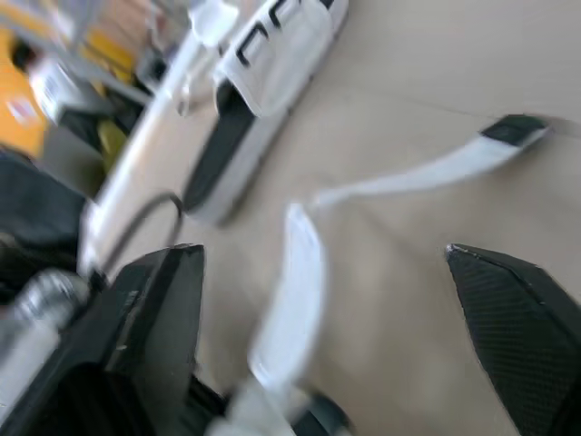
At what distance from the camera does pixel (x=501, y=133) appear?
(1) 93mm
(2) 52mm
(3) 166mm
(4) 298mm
(3)

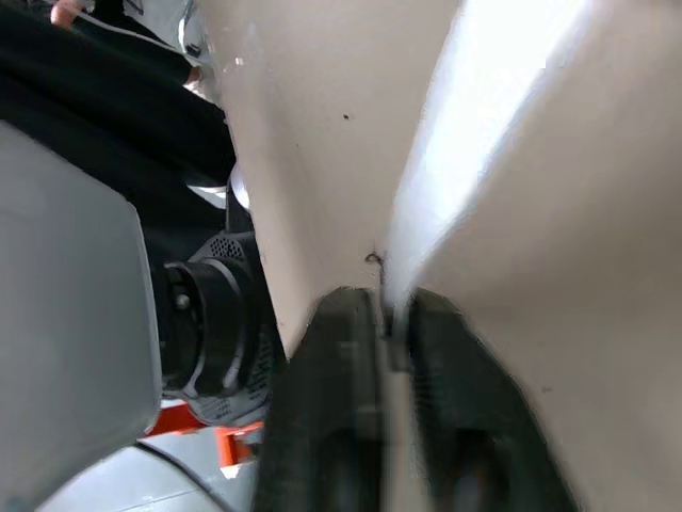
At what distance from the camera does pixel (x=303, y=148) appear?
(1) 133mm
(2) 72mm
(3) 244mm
(1)

